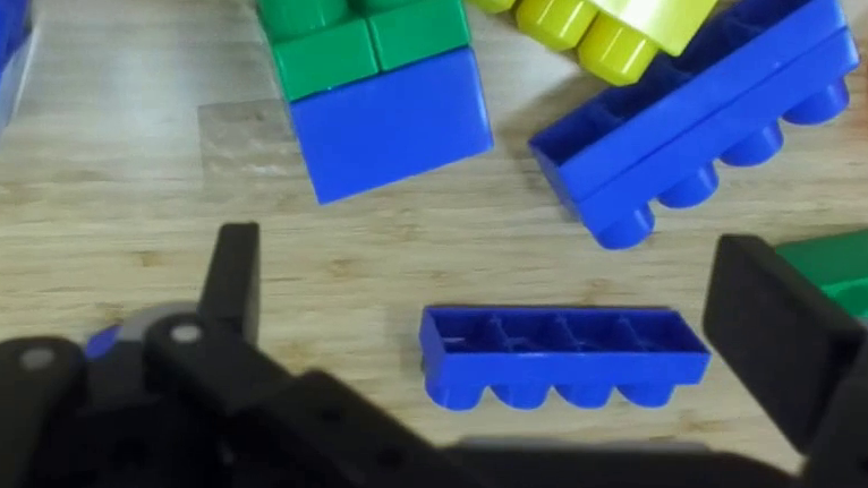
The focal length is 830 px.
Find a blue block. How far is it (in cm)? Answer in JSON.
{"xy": [515, 350], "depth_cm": 37.4}
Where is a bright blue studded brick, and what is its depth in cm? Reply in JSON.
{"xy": [626, 155], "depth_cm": 33.1}
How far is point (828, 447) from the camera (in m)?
0.088
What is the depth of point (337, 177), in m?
0.284
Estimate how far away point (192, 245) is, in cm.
34.7
